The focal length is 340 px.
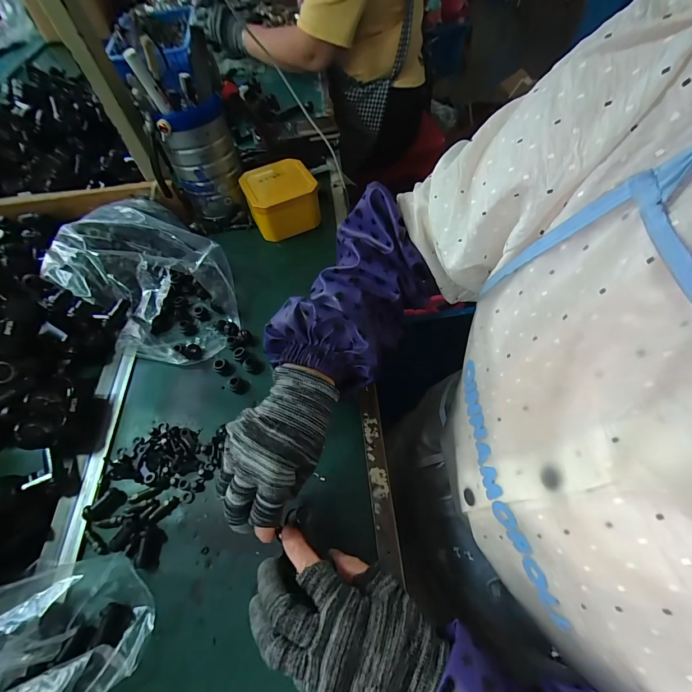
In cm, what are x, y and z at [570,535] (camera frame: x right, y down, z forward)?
(11.5, 9.7, 17.6)

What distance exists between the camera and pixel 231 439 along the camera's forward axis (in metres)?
0.250

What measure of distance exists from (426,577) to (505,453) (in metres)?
0.289

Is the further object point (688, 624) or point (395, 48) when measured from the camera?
point (395, 48)

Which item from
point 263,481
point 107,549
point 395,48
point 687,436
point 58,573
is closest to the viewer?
point 687,436

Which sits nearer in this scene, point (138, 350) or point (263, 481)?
point (263, 481)

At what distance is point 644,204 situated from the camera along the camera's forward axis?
15.8cm

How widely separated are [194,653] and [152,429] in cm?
20.4

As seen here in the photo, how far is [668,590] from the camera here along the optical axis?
0.471 feet

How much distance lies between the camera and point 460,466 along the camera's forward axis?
0.271 metres

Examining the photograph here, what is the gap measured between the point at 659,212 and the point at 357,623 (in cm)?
26.9

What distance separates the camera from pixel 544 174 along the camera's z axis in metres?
0.187

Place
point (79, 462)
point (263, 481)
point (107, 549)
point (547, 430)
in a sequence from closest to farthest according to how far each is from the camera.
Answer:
point (547, 430)
point (263, 481)
point (107, 549)
point (79, 462)

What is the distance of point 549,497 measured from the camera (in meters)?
0.188

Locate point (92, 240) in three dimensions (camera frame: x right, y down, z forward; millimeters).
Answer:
(-331, -138, 449)

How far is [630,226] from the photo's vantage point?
0.166 metres

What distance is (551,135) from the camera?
0.185 metres

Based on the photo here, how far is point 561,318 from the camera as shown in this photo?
0.187 m

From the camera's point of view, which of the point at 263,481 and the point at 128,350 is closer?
the point at 263,481

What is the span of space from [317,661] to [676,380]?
9.59 inches

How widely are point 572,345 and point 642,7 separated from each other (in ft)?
0.523

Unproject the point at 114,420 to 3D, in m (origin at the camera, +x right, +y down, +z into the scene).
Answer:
(-0.260, 0.084, 0.386)

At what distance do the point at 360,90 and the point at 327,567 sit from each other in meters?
1.063
